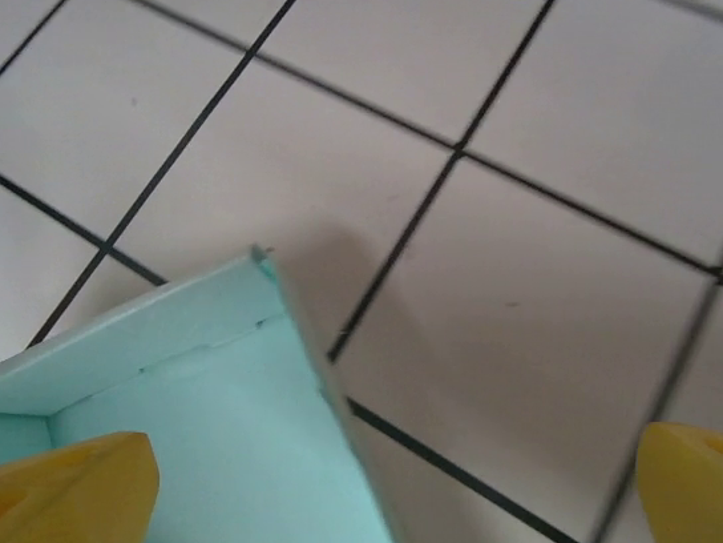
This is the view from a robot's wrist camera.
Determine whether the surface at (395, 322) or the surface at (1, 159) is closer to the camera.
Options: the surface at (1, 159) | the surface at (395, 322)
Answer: the surface at (395, 322)
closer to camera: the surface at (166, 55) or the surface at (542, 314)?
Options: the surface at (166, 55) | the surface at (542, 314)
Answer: the surface at (542, 314)
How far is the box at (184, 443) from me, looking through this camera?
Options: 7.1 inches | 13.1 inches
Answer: 7.1 inches
